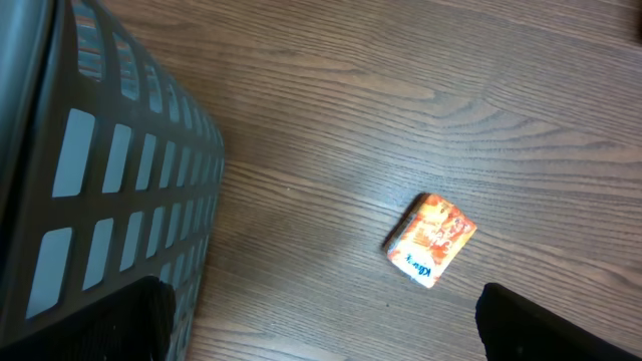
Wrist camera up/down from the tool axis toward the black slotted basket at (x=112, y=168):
up
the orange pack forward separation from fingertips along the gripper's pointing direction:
182 millimetres
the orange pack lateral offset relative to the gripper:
105 millimetres to the right
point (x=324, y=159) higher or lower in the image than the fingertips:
higher
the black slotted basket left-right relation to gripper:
left
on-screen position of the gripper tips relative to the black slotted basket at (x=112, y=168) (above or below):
below
